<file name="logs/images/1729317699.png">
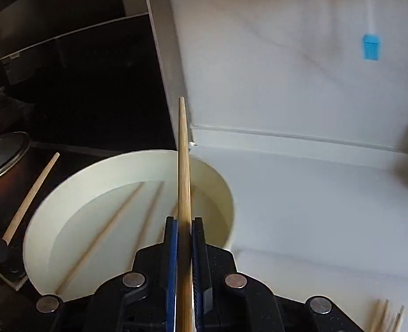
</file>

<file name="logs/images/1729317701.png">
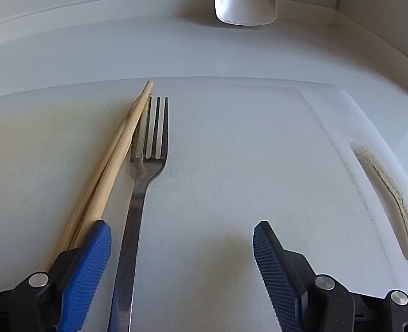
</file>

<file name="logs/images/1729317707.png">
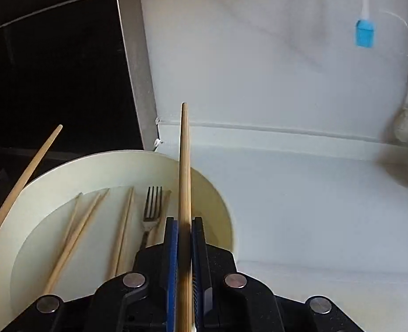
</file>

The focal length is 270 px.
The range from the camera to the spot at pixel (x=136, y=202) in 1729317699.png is 0.423 m.
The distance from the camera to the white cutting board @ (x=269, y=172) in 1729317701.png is 0.160 m.
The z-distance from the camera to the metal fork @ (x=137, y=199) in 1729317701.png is 0.139 m.
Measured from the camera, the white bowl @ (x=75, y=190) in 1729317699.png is 0.411 m away.
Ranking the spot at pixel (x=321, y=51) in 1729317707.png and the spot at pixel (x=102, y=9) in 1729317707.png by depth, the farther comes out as the spot at pixel (x=321, y=51) in 1729317707.png.
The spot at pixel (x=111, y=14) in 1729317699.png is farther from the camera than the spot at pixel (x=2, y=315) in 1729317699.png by 0.128 m.
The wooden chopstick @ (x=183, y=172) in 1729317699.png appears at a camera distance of 0.161 m.
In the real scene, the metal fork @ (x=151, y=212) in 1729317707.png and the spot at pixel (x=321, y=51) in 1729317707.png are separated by 0.351 m, point to point.
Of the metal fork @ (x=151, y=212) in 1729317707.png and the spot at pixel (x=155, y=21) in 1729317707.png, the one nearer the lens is the metal fork @ (x=151, y=212) in 1729317707.png.
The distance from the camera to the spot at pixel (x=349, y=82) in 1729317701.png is 0.281 m.
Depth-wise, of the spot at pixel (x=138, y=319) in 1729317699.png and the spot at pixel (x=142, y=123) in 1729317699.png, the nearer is the spot at pixel (x=138, y=319) in 1729317699.png.
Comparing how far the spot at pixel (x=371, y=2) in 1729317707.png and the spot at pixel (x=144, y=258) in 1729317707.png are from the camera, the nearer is the spot at pixel (x=144, y=258) in 1729317707.png.
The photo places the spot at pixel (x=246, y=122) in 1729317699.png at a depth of 0.530 m.
